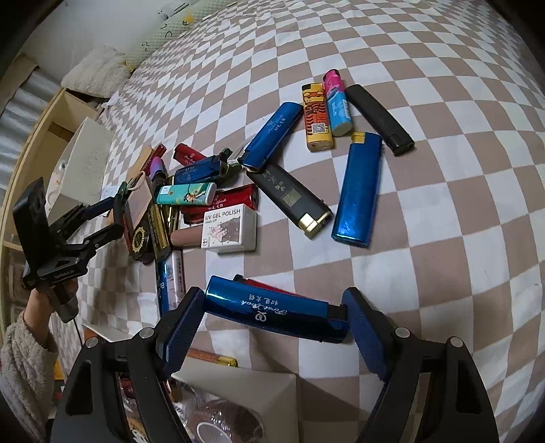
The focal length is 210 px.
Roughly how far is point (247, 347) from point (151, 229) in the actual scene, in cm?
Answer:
15.2 cm
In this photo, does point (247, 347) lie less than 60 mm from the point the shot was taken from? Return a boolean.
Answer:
false
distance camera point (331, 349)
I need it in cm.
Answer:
11.5 cm
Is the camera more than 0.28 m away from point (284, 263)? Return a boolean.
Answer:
false
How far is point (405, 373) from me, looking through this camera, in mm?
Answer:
46 mm
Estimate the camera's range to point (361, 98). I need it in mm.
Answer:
137 mm
